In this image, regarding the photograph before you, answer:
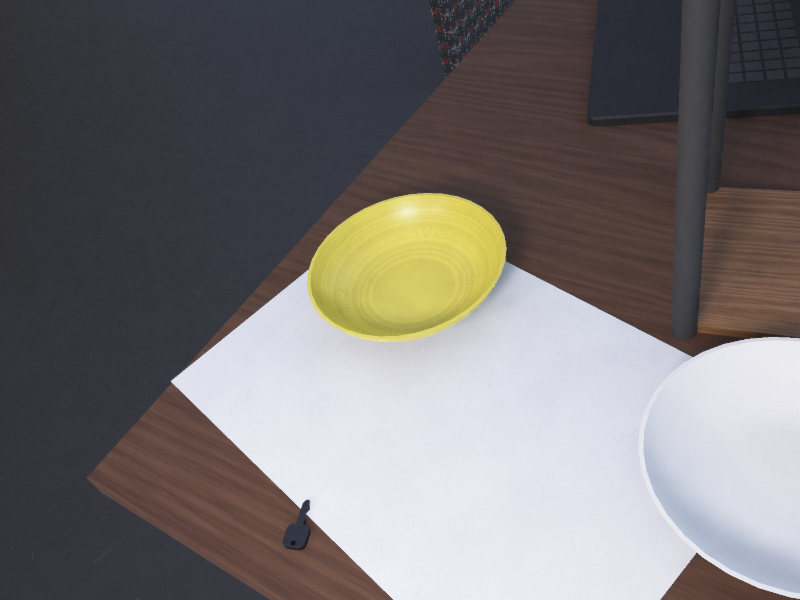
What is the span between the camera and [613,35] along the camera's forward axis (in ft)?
2.944

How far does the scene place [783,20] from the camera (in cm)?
83.8

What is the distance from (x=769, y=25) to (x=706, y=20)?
1.676 feet

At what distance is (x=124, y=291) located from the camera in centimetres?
203.6

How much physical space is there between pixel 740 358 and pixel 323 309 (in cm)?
33.4

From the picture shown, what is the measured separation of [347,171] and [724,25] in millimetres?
1645

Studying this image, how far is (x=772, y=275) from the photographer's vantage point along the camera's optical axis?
616 mm

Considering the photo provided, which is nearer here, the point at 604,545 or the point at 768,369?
the point at 604,545

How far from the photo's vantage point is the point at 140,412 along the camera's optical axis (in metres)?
1.731

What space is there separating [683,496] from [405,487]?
19.4cm

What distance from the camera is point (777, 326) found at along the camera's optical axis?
58.2cm

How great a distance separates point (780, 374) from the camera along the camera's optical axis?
54.0cm

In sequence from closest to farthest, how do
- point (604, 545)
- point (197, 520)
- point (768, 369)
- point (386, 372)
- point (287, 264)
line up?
1. point (604, 545)
2. point (768, 369)
3. point (197, 520)
4. point (386, 372)
5. point (287, 264)

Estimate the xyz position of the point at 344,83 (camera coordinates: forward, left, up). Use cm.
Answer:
(249.6, 18.0, 70.1)

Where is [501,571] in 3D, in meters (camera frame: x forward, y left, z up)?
(0.513, -0.068, -0.181)

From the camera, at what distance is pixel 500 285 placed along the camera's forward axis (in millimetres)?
687

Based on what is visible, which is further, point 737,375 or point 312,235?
point 312,235

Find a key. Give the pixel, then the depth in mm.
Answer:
[298,530], 564 mm
